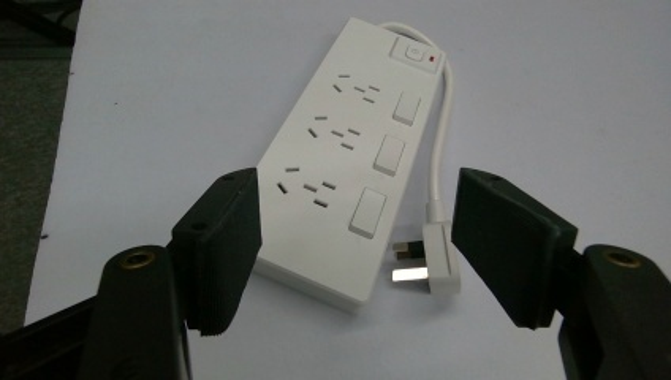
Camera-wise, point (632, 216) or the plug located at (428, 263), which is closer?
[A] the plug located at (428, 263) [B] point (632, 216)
A

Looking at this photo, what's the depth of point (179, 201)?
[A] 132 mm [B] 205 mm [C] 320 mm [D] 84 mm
B

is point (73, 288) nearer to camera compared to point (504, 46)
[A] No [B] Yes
B

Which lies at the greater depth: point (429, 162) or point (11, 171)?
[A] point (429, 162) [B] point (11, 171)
B

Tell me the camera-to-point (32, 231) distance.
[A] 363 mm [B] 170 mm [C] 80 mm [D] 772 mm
D

